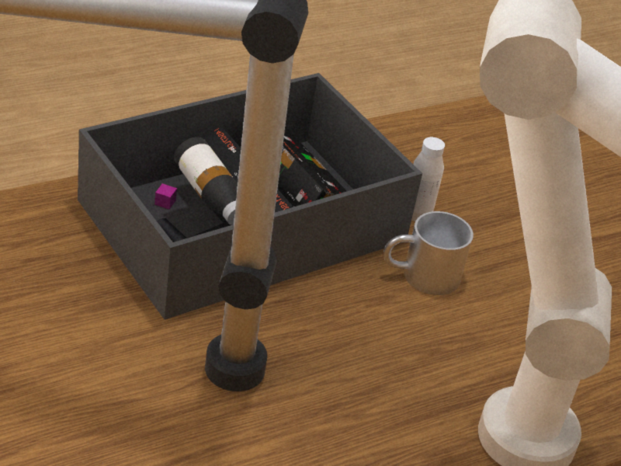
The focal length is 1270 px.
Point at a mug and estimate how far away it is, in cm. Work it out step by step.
Location: (432, 260)
Opposite edges: (407, 281), (463, 220)
Apparent span = sqrt((463 - 407)^2 + (281 - 220)^2) = 83 px
True span: about 11.1 cm
Distance from the camera = focal length * true span / apparent span = 1270 * 11.1 / 83 = 169.8 cm
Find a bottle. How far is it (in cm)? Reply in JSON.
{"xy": [429, 176], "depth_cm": 176.9}
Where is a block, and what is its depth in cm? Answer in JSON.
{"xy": [165, 196], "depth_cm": 175.2}
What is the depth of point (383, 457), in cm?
147.6
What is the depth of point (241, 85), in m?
3.329
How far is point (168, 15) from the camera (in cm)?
122.9
